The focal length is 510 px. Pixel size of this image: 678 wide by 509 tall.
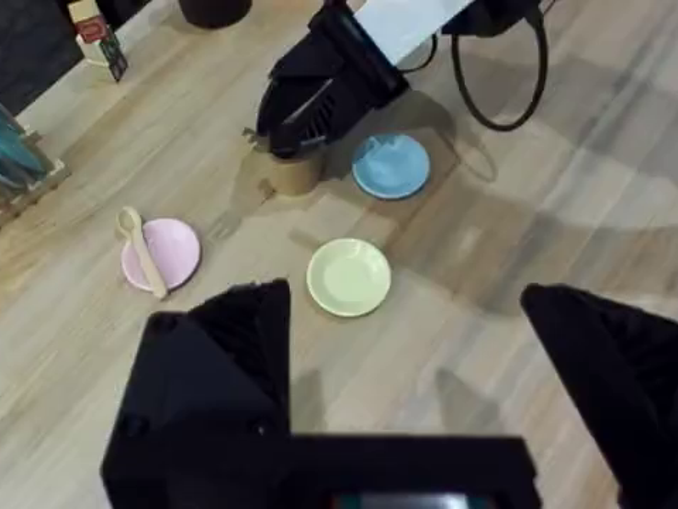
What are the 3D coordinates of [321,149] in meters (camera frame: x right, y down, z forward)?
(-0.018, -0.101, 0.497)

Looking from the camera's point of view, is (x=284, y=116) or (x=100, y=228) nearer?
(x=284, y=116)

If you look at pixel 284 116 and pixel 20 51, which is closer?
pixel 284 116

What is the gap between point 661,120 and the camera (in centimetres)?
57.9

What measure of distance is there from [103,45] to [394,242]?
39.0 centimetres

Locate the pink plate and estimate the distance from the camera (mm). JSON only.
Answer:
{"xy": [171, 248], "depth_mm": 512}

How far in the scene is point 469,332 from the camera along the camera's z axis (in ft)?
1.592

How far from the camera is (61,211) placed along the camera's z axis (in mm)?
534

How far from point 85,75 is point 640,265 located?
25.34 inches

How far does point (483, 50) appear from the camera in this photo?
0.618 m

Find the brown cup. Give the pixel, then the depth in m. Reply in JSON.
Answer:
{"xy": [294, 176], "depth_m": 0.508}

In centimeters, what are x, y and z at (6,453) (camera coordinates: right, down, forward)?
(-29.9, 17.9, 43.6)

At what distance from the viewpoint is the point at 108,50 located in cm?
56.8

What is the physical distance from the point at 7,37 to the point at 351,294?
194.1 centimetres

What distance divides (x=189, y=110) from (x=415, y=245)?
302mm

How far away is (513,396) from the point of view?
0.463 meters

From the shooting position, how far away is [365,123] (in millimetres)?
577

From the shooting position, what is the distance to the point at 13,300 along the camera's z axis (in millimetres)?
493

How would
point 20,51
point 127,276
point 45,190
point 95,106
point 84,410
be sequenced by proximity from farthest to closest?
point 20,51 → point 95,106 → point 45,190 → point 127,276 → point 84,410
